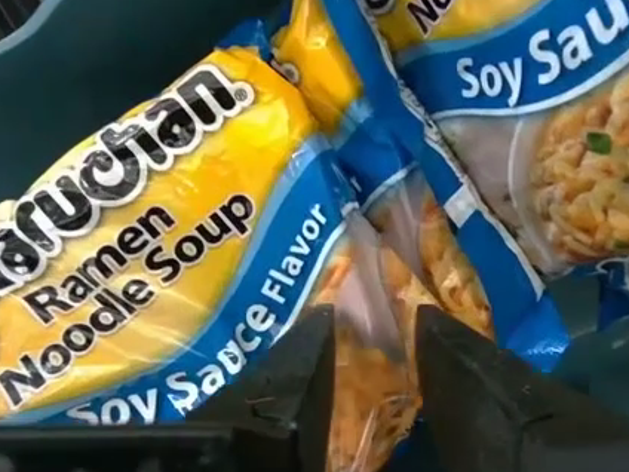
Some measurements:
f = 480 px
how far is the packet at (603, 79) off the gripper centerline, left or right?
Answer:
right by 39 mm
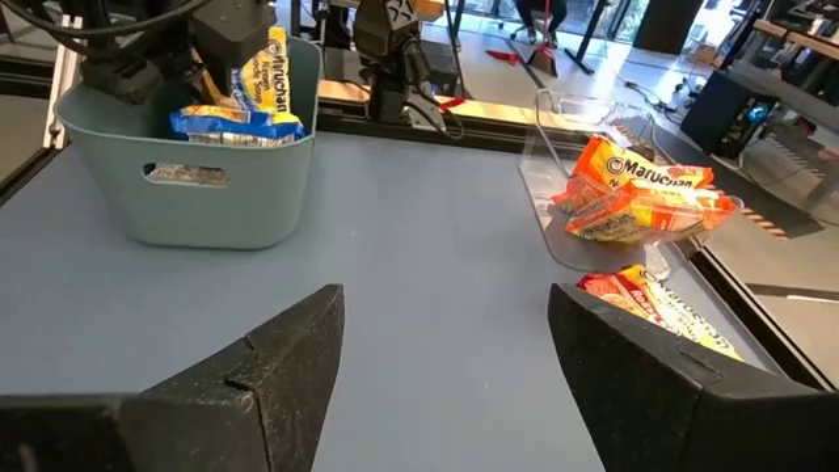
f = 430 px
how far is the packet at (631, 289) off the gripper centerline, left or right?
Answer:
right by 186 mm
